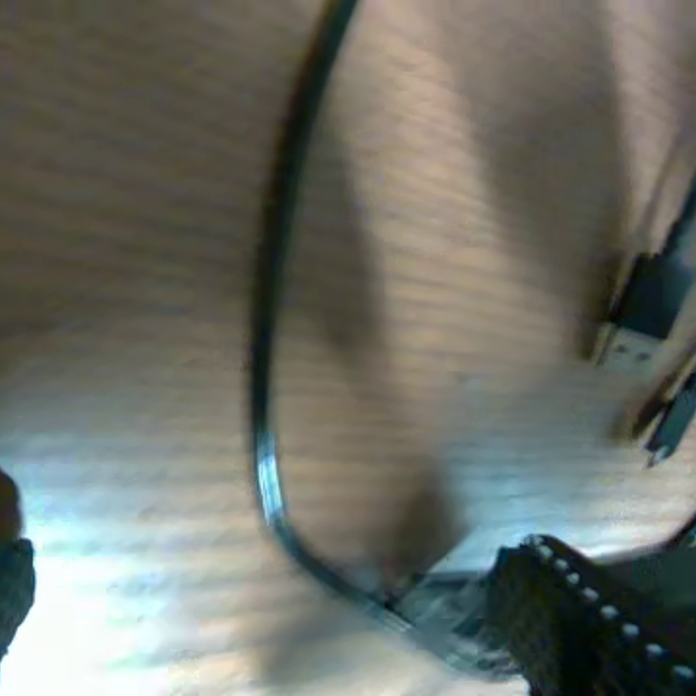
the plug @ 644,310 observed depth - 17.0 cm.
sideways offset of the plug @ 644,310 from fingertips - 10.4 cm to the right.
